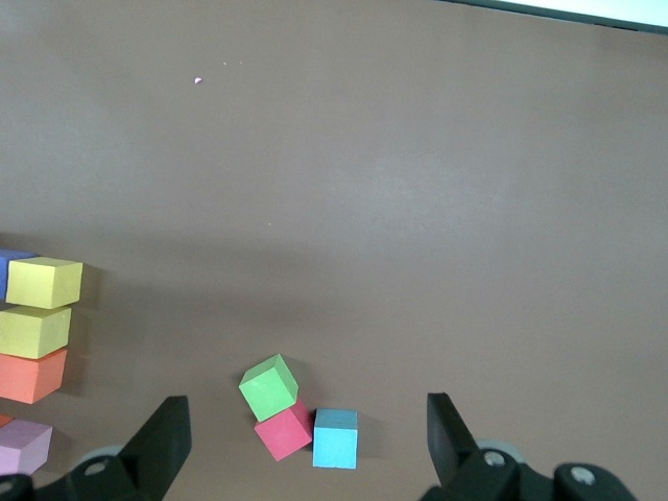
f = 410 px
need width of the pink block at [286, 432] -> Close to 0.077m.
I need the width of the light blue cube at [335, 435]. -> Probably around 0.062m.
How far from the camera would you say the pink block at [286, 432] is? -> I'd estimate 0.565m.
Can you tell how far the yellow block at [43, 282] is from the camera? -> The camera is 0.547m from the yellow block at [43, 282].
